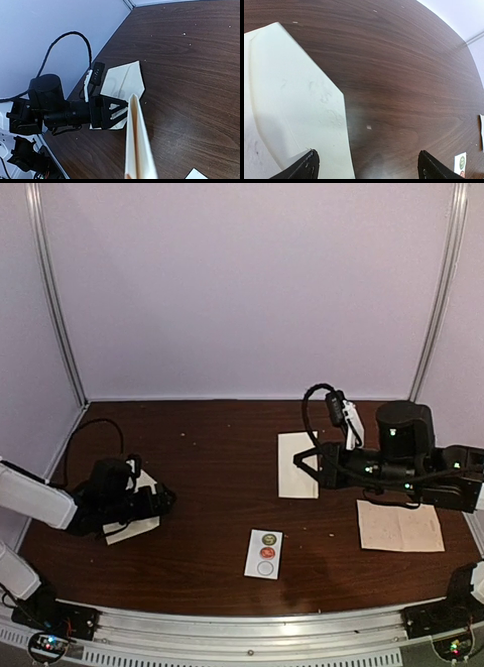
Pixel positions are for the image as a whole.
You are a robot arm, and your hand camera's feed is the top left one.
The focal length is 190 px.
Operator: how far is the point at (69, 17) from the envelope at (126, 82) in real life
I need it in cm. Reply in plain English.
Robot: My estimate is 39.1cm.
Operator: What distance separates the envelope at (126, 82) from the camera, in cm? Reply in plain English.
Robot: Approximately 55.3cm.
Operator: Depth check: is the point at (110, 171) in front of the point at (141, 83) from the camera's point of view? True or false?
Robot: true
Operator: What is the depth value of the point at (86, 172), in cm? Reply in plain English.
Robot: Close to 45.4cm.
Operator: distance camera the point at (35, 125)
I need it in cm. Reply in plain English.
Robot: Close to 37.8cm.
Operator: Which is farther from the spot the photo was taken from, the point at (49, 163) or the point at (69, 17)? Reply in plain English.
Robot: The point at (69, 17) lies farther out.
